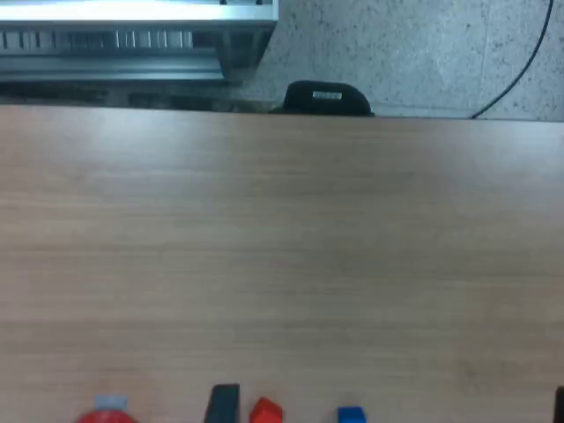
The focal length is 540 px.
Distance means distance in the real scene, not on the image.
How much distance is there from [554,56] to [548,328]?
0.89m

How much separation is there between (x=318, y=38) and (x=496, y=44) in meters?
0.41

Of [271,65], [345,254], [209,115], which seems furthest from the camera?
[271,65]

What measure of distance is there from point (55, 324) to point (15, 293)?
48mm

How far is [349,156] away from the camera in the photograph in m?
0.54

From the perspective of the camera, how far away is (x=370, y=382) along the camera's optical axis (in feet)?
1.90

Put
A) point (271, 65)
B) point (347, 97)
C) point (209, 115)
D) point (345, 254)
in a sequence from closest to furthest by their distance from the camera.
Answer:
1. point (209, 115)
2. point (345, 254)
3. point (347, 97)
4. point (271, 65)

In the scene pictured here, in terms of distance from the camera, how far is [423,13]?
1.21 meters

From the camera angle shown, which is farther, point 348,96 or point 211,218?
point 348,96

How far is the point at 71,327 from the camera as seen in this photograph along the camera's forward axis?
54.2cm

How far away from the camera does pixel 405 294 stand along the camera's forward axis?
565 millimetres

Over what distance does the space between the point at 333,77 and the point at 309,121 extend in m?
0.73

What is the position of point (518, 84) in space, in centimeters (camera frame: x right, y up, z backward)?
(54.8, 29.8, -125.5)

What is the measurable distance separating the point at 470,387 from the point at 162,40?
0.82 meters

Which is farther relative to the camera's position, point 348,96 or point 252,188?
point 348,96

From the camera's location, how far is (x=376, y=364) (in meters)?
0.58

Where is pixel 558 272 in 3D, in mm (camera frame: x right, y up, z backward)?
(292, -63, -575)

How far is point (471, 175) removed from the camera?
0.55 m

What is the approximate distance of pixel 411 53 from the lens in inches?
48.10

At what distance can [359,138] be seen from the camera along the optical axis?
53.3 centimetres

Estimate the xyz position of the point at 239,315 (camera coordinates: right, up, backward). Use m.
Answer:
(-0.043, -0.106, -0.554)

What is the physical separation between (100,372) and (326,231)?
0.890ft

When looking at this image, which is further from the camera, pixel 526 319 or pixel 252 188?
pixel 526 319
